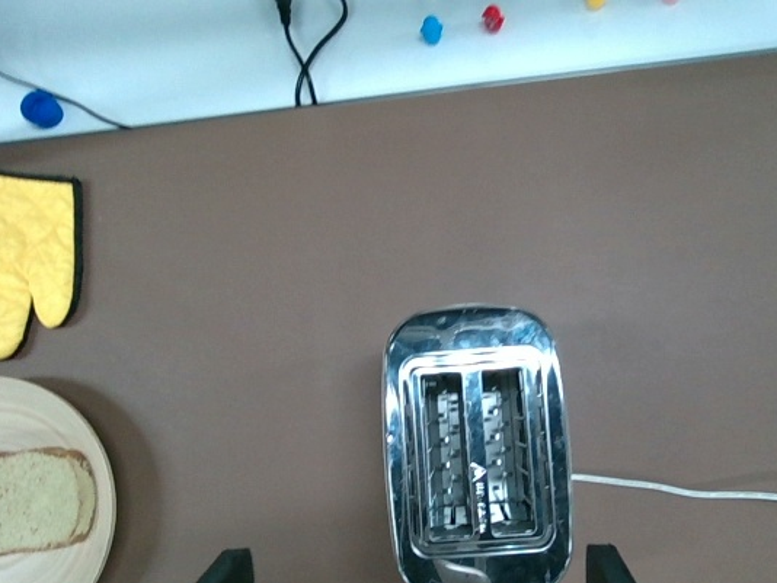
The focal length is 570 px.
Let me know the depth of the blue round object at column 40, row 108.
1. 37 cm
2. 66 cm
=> 2. 66 cm
